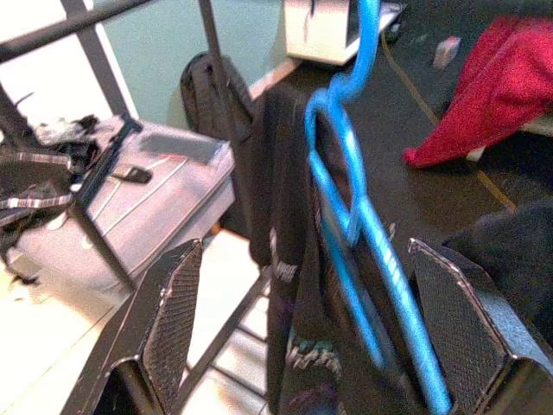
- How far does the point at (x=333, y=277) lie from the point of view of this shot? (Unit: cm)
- 22.2 cm.
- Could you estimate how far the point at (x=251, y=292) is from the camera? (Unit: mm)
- Maybe 922 mm.
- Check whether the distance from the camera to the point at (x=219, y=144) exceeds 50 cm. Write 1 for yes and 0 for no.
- 1
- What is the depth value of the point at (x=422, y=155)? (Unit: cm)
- 130.6 cm from the camera.
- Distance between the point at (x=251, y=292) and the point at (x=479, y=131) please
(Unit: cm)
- approx 88.1 cm
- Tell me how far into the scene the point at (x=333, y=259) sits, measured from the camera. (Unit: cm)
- The camera is 21.4 cm from the point at (x=333, y=259).
